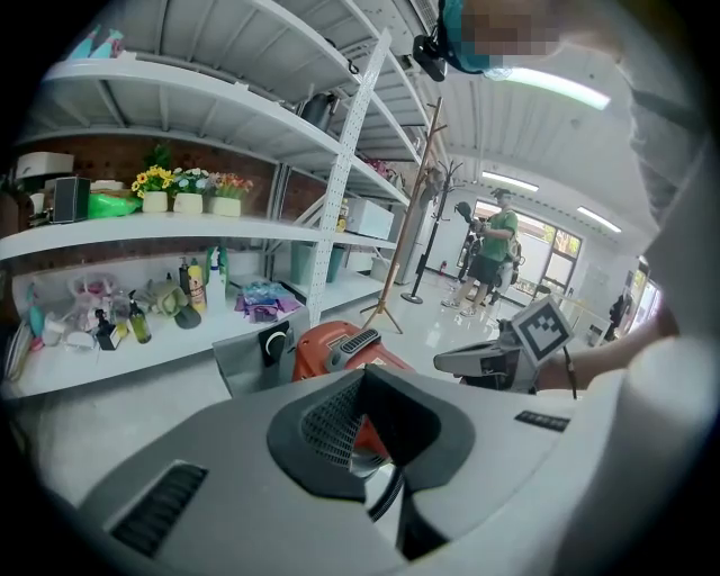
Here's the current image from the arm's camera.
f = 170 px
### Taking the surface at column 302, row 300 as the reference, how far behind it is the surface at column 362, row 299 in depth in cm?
60.5

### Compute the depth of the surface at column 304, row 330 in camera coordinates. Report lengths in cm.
47.2

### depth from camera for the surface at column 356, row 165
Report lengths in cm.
78.0

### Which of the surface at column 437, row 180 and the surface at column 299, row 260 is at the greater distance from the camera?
surface at column 299, row 260

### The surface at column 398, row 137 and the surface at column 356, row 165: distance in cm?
63.0

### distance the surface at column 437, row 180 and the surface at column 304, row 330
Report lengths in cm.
107.0

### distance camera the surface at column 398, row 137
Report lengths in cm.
102.2

